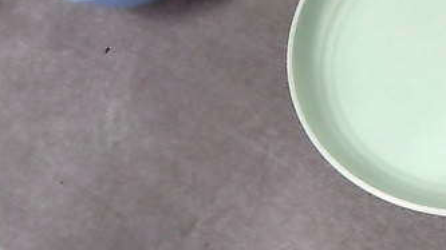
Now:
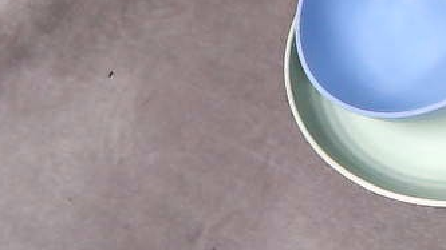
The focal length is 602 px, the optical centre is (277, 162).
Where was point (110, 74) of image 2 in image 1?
[107, 50]
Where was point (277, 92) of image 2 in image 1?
[279, 79]
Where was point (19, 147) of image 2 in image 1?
[12, 124]
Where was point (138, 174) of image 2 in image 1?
[132, 159]
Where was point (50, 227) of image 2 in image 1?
[41, 211]
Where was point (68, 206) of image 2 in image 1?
[61, 190]
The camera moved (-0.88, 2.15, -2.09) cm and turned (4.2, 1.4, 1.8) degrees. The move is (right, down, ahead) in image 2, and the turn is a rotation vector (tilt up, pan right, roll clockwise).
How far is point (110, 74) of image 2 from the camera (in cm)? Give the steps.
In image 1: (107, 50)
Lens distortion: small
Corrected for the turn = (107, 50) rotated by (-4.2, -1.4, -1.8) degrees = (90, 100)
Disparity in y = 100 − 74 = 26 px
Pixels from centre = 100 − 162 = -62 px
Depth = (focal length × move down − pixels from centre × move ahead) / disparity = (602 × 2.15 − (-62) × (-2.09)) / 26 = (1294.3 − 129.58) / 26 = 1164.72 / 26 = 44.8 cm
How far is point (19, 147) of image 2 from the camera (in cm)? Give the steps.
In image 1: (12, 124)
Lens distortion: small
Corrected for the turn = (12, 124) rotated by (-4.2, -1.4, -1.8) degrees = (-6, 177)
Disparity in y = 177 − 147 = 30 px
Pixels from centre = 177 − 162 = 15 px
Depth = (focal length × move down − pixels from centre × move ahead) / disparity = (602 × 2.15 − 15 × (-2.09)) / 30 = (1294.3 − (-31.35)) / 30 = 1325.65 / 30 = 44.2 cm
